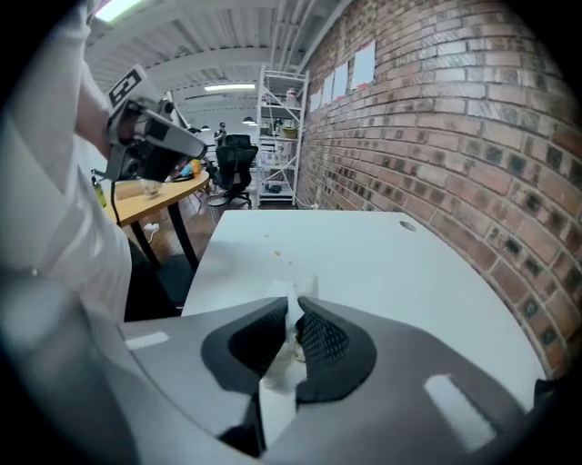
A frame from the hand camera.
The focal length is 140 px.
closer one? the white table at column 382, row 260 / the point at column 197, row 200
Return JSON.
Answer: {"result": "white table at column 382, row 260"}
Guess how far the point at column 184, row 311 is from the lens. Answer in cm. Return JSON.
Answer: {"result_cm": 11.8}
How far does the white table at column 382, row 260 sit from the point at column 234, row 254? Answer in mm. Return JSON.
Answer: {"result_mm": 252}
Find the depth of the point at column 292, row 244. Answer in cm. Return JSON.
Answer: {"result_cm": 23.6}
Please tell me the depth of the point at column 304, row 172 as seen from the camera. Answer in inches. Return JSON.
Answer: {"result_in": 66.8}
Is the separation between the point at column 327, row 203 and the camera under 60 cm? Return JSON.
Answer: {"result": false}
